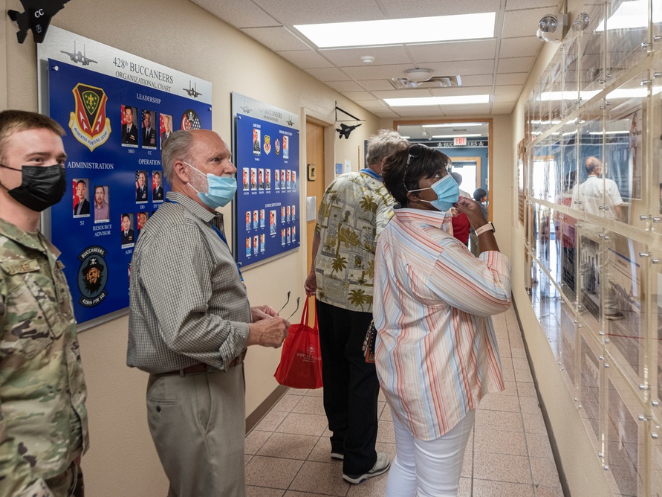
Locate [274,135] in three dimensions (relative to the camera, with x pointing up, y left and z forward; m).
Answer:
(0.79, 0.39, 4.18)

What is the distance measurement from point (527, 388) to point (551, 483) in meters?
1.60

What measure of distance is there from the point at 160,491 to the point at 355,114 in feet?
17.4

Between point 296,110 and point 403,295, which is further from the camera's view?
point 296,110

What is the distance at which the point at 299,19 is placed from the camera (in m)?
3.45

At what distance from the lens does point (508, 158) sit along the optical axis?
8.75 metres

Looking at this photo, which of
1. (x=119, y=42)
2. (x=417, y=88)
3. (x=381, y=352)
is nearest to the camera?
(x=381, y=352)

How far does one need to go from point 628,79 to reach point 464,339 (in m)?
0.88

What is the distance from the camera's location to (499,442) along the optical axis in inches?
141

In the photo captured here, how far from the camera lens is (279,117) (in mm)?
4313

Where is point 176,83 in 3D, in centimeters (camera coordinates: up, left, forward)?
(78, 73, 283)

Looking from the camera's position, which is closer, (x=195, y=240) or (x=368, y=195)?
(x=195, y=240)

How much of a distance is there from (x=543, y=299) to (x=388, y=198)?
4.32ft

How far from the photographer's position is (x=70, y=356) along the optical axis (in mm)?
1520

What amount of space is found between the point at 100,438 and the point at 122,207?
91 cm

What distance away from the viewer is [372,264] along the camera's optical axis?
2.97 metres

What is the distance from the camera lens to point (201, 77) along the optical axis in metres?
3.18

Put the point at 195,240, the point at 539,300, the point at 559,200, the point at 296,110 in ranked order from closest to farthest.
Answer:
the point at 195,240 < the point at 559,200 < the point at 539,300 < the point at 296,110

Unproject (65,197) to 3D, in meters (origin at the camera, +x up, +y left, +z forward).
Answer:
(0.18, 0.92, 2.07)

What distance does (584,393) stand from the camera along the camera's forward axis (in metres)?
2.27

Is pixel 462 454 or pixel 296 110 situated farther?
pixel 296 110

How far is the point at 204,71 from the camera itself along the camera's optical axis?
3216 millimetres

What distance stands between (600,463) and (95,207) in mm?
2003
